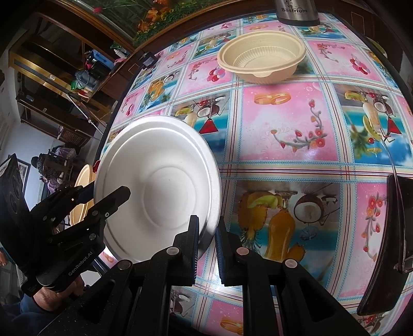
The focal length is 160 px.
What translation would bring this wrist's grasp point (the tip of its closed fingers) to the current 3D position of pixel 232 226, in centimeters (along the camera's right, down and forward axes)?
(3.1, 1.7, 4.2)

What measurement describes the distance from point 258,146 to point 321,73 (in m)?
0.173

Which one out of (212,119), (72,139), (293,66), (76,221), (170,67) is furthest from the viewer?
(72,139)

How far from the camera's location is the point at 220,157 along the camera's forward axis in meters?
0.205

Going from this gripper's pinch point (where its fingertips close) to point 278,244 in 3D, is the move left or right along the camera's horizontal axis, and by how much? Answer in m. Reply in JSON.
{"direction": "right", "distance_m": 0.075}

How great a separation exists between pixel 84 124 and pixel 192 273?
13.397ft

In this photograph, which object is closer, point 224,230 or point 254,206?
point 224,230

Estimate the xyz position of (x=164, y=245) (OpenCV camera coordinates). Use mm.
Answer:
(-45, 76, 165)

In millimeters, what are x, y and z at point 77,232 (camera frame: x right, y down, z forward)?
(-112, 48, 101)

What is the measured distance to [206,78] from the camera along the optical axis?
0.898ft

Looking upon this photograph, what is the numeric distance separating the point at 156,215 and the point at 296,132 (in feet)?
0.654

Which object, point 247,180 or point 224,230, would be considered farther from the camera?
point 247,180

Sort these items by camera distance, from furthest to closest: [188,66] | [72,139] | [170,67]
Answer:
[72,139] > [170,67] > [188,66]

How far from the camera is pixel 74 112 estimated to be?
2581 mm

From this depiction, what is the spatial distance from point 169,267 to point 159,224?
120 millimetres

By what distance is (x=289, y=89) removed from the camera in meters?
0.178

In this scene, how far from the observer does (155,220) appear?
18.5 cm

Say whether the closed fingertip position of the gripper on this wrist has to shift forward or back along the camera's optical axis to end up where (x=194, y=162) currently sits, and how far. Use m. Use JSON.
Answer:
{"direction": "forward", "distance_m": 0.026}

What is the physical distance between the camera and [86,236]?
105 millimetres

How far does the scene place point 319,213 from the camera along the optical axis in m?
0.127

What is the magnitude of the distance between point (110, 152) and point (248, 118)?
0.181 metres

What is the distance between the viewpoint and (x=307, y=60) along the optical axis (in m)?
0.170

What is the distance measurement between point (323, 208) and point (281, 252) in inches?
2.46

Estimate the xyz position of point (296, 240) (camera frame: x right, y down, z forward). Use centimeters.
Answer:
(9.3, 6.2, 13.2)

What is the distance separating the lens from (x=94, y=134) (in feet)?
9.438

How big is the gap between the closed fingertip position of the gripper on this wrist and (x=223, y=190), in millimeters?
68
